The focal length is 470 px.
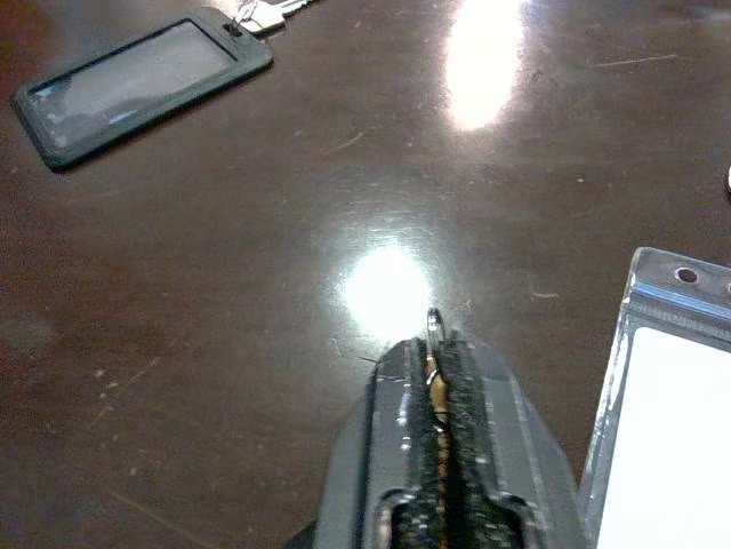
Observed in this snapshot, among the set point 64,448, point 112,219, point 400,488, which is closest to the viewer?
point 400,488

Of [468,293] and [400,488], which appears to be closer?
[400,488]

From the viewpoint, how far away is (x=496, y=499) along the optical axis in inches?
2.44

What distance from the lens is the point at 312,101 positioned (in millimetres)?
169

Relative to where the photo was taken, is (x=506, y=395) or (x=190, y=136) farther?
(x=190, y=136)

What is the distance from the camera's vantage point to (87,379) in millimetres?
119

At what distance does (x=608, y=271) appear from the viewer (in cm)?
12.5

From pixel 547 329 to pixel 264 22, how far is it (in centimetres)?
16.9

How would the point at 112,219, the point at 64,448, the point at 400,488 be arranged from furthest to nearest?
1. the point at 112,219
2. the point at 64,448
3. the point at 400,488

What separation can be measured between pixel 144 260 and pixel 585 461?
0.127 m

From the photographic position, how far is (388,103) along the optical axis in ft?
0.548

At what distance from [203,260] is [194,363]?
0.032 metres

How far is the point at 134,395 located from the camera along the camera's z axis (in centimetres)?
11.5

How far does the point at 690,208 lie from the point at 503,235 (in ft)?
0.174

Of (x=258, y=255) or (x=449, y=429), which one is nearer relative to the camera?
(x=449, y=429)

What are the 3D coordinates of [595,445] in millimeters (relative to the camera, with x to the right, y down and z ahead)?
(49, 37, 101)

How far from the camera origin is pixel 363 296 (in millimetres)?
127

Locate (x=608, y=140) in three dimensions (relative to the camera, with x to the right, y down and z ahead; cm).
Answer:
(7.7, -4.4, 15.0)

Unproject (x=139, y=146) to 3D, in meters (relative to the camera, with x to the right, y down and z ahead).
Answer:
(-0.082, -0.046, 0.166)

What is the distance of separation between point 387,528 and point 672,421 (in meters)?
0.079

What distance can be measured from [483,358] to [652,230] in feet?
0.245

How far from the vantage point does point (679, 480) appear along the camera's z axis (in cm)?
9.8

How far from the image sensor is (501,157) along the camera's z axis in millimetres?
150
